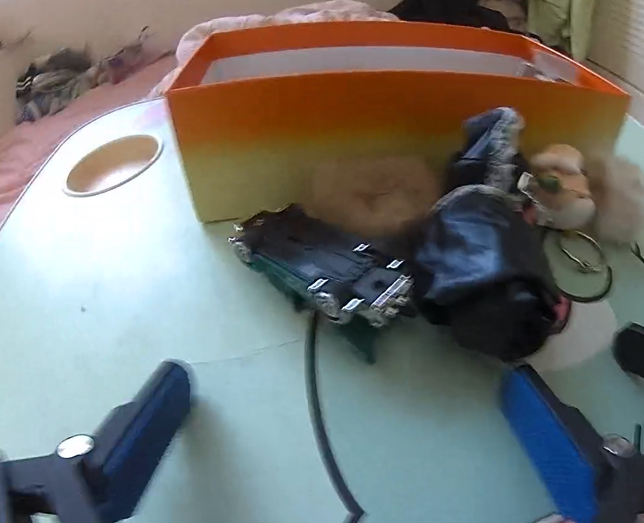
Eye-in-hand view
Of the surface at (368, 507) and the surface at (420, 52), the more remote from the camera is the surface at (420, 52).
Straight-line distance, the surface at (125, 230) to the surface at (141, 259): 2.7 cm.
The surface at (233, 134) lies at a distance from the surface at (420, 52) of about 17.3 cm.
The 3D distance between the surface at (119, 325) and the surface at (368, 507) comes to 11.4 cm.
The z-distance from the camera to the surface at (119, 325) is 13.4 cm.
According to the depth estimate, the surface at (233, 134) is 14.5 cm from the camera.
